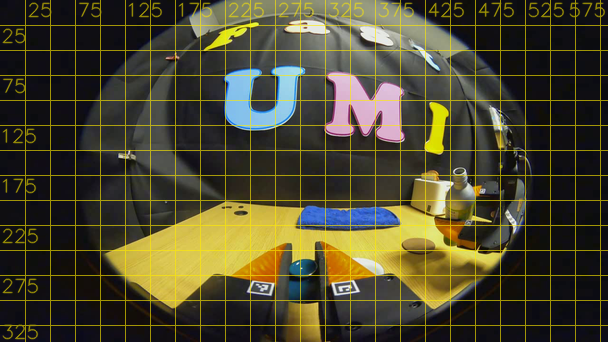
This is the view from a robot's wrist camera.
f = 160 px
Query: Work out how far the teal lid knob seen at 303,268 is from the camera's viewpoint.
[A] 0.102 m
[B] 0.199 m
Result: [A]
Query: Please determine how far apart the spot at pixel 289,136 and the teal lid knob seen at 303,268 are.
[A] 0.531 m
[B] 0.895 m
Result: [A]
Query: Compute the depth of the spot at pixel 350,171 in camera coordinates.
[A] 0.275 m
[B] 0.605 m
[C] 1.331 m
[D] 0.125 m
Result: [B]
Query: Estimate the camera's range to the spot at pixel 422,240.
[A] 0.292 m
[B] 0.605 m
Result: [A]
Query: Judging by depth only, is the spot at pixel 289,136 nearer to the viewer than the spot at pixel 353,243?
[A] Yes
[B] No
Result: [B]
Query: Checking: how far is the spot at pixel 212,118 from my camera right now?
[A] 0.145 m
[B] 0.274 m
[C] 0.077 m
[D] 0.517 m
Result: [D]
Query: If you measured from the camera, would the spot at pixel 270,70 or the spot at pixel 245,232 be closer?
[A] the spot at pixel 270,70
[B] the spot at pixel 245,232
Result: [B]
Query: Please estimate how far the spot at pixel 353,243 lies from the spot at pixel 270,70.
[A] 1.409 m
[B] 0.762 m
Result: [B]
